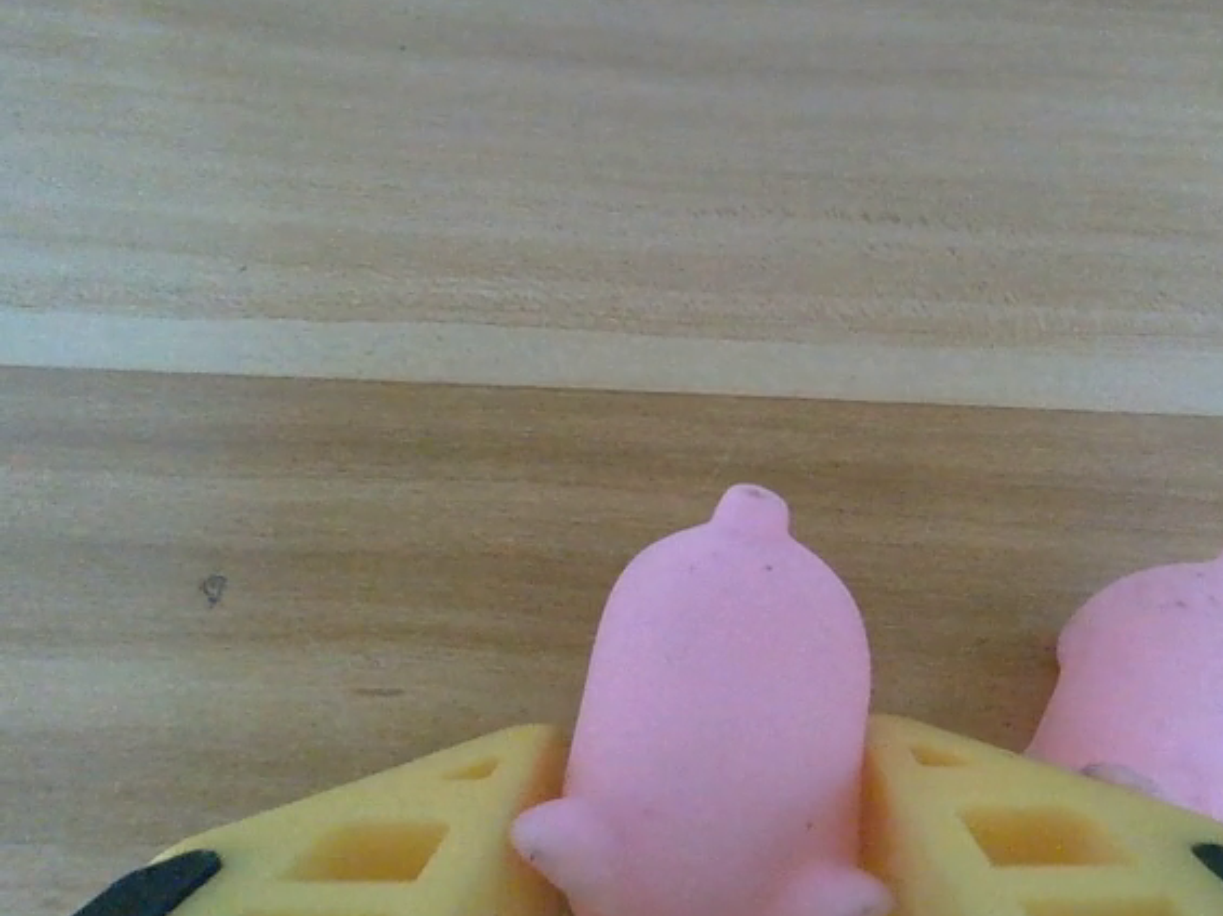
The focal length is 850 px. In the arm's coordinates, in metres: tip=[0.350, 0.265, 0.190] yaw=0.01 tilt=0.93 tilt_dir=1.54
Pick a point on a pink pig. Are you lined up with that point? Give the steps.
Pink pig: pixel (700, 832)
Going straight down, the gripper lands at: (705, 758)
Gap right in the image ~ -0.002 m
Gap up in the image ~ -0.008 m
Image right, in the arm's axes = (cos(yaw), sin(yaw)) = (cos(0.01), sin(0.01)) = (1.000, 0.010)
Image up, in the arm's axes = (-sin(yaw), cos(yaw)) = (-0.010, 1.000)
Move = gap right * image right + gap up * image up = -0.002 * (1.000, 0.010) + (-0.008) * (-0.010, 1.000) = (-0.002, -0.008) m
New position = tip + move = (0.350, 0.265) + (-0.002, -0.008) = (0.348, 0.257) m
Length of the move = sqrt((-0.002)**2 + (-0.008)**2) = 0.008 m
Lined up (within 0.02 m)? 0.008 < 0.02, so yes
